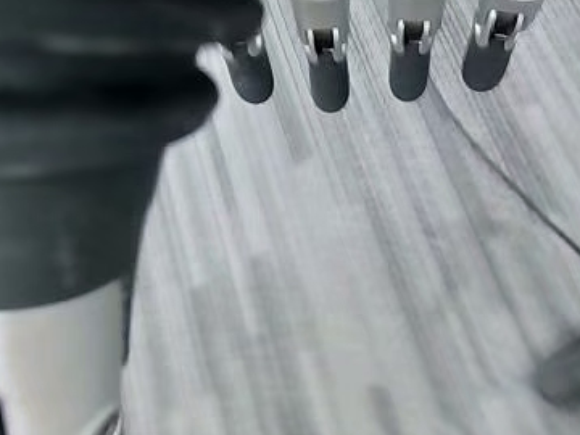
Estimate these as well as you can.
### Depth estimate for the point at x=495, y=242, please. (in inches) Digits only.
24.1

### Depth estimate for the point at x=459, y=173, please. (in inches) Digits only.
25.2

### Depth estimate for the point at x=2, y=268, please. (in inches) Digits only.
2.0

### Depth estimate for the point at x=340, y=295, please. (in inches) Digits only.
25.9

